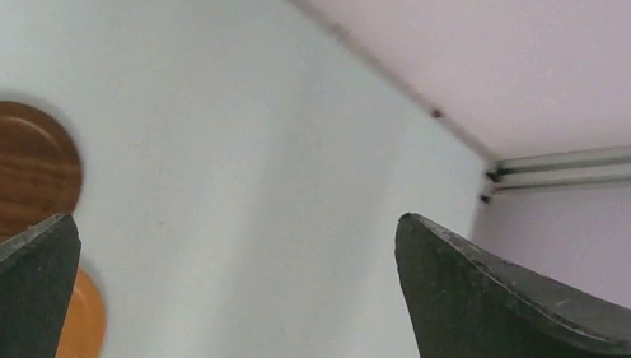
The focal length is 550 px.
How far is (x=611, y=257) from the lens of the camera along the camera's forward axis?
554 mm

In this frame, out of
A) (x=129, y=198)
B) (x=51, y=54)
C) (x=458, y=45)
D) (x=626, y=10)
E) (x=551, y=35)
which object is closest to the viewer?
(x=51, y=54)

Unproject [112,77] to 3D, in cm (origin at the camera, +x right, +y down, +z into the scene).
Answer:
(-13.6, -6.8, 34.9)

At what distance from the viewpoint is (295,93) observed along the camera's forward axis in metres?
0.451

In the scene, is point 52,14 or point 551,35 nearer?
point 52,14

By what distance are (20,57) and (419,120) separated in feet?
1.205

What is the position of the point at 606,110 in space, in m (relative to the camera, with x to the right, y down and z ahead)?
(0.253, -0.061, 0.519)

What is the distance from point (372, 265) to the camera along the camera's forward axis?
49.2 centimetres

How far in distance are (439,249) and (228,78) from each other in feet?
1.032

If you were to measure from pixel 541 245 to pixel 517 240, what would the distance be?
2.8 centimetres

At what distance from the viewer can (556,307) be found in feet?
0.290

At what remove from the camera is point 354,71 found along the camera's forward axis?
497 millimetres

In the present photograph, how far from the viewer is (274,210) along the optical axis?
428 millimetres

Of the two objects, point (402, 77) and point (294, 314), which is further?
point (402, 77)

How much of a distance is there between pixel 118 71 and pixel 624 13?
0.354m

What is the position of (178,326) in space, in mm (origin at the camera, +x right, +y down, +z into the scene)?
(-94, 101, 369)

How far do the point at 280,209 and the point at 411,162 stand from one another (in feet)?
0.533

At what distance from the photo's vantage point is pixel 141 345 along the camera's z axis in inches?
13.80

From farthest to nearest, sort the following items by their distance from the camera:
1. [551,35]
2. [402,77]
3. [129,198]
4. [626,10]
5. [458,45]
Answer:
[402,77], [458,45], [551,35], [626,10], [129,198]

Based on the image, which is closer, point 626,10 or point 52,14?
point 52,14

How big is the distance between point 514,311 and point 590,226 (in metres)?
0.541

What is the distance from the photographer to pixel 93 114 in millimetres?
339

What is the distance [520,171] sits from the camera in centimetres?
64.5
